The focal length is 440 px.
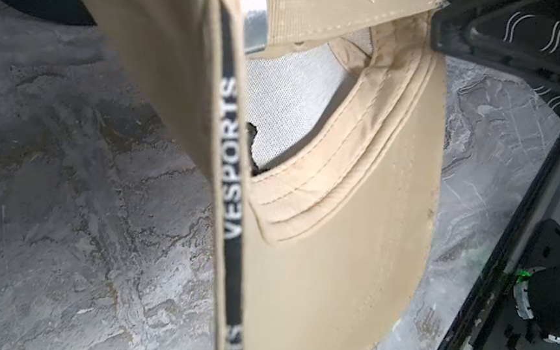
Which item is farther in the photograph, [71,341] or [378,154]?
[71,341]

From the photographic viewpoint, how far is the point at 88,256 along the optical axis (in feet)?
1.064

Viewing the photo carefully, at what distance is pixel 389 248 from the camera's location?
0.246 meters

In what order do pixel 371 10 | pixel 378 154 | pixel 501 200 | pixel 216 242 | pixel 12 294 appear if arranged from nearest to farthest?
pixel 216 242, pixel 371 10, pixel 378 154, pixel 12 294, pixel 501 200

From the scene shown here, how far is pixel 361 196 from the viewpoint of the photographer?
22.0cm

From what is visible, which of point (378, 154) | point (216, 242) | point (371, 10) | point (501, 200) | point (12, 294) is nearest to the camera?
point (216, 242)

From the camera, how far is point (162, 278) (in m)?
0.342

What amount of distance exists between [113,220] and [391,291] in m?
0.219

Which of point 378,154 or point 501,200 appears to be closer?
point 378,154

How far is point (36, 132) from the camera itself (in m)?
0.342

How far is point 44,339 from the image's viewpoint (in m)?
0.292

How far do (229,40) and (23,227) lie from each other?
31.4 cm

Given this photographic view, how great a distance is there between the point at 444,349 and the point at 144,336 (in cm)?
28.0

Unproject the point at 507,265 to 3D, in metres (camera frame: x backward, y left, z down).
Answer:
(-0.488, -0.238, 0.091)

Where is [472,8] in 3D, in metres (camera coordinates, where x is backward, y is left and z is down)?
(-0.210, -0.085, -0.070)

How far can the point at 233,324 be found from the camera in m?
0.075

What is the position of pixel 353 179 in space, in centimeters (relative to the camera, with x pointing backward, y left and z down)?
(-21.8, -3.4, 0.2)

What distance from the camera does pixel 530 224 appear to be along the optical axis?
0.525m

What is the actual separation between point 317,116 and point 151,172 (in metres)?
0.196

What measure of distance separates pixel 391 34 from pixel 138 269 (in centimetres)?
24.2

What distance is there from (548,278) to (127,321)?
393 mm

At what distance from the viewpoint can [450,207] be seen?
1.605 feet
